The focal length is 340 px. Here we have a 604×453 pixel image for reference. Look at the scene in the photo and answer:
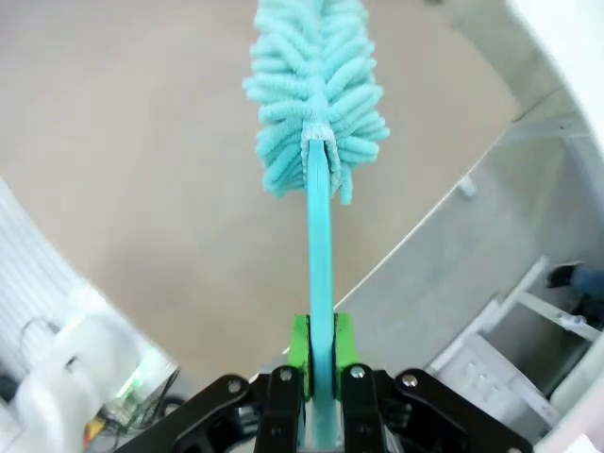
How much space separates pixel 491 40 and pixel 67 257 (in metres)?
1.675

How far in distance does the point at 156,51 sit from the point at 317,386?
0.414 m

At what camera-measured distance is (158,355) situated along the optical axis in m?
0.557

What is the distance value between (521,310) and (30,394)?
1735 mm

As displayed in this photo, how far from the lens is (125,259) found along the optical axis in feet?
1.311

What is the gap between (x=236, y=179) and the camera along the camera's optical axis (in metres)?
0.389

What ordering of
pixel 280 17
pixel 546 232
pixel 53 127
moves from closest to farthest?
pixel 280 17 < pixel 53 127 < pixel 546 232

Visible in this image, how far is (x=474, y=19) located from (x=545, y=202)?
89.6 centimetres

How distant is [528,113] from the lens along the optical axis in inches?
48.45

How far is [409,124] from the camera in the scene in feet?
1.267

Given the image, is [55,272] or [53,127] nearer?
[53,127]

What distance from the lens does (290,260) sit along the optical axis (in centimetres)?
40.9

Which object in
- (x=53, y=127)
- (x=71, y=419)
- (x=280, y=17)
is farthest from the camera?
(x=53, y=127)

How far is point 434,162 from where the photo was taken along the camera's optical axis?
39.5 cm

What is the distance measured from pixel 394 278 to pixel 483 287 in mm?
434

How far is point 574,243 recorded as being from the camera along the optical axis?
1328 millimetres

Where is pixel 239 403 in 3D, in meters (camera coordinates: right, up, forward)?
(-0.019, -0.053, 0.096)

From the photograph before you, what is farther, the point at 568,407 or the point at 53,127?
the point at 568,407

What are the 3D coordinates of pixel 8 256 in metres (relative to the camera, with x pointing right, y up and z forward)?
(-0.610, -0.047, 0.524)

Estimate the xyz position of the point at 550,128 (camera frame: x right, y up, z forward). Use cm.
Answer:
(56.6, 23.8, 59.6)

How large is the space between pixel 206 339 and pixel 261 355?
0.077 metres

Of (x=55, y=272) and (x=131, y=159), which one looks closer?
(x=131, y=159)

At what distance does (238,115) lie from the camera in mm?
377
